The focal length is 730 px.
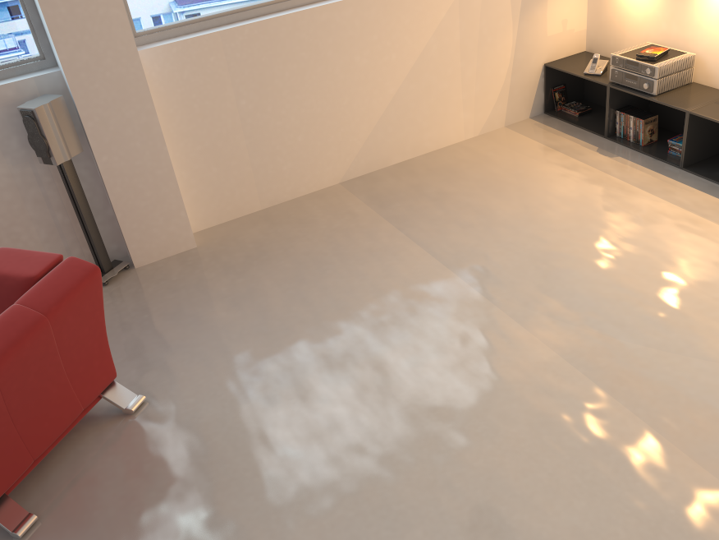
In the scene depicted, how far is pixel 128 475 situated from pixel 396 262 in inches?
73.8

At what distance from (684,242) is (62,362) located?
3.22 metres

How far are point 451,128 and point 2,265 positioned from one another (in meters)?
3.32

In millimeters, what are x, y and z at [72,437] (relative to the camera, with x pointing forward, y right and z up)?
(3325, -1301, -760)

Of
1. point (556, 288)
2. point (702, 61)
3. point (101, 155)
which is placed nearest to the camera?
point (556, 288)

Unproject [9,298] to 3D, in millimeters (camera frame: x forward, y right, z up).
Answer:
(3168, -1502, -124)

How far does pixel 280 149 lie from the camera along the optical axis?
16.0ft

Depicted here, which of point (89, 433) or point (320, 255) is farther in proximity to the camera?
point (320, 255)

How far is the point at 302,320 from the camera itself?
3850 mm

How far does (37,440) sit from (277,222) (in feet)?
7.23

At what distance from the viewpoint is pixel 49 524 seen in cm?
291

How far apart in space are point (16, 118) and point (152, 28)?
0.92 meters

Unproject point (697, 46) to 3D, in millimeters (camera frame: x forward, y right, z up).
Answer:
(4752, 2218, 1466)

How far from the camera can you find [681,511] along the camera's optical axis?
255 cm

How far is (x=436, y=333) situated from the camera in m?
3.60

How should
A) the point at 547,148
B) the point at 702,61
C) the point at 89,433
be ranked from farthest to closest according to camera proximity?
1. the point at 547,148
2. the point at 702,61
3. the point at 89,433

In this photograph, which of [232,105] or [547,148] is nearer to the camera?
[232,105]

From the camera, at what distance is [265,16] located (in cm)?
452

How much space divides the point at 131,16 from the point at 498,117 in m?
2.75

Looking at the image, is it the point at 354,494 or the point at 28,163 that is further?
the point at 28,163

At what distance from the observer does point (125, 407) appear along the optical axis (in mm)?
3397

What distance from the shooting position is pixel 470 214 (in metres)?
4.56

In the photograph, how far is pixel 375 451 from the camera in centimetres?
299
